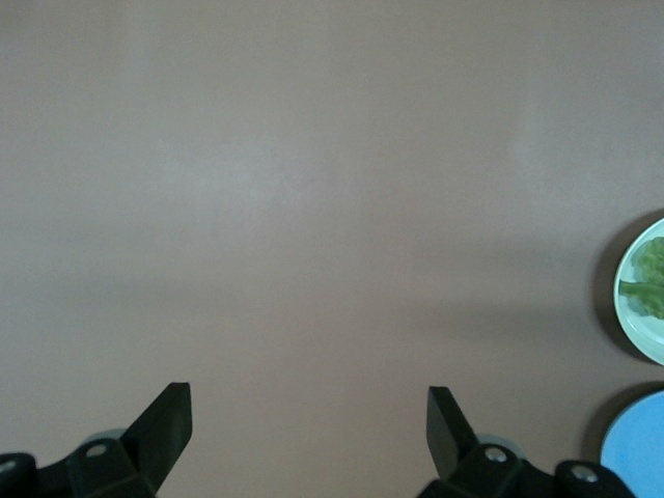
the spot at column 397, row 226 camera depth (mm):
518
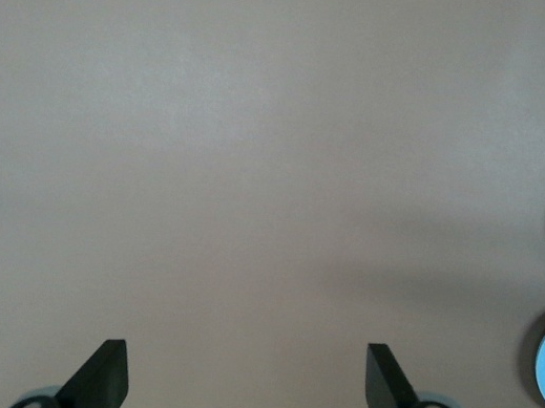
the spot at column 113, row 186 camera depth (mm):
623
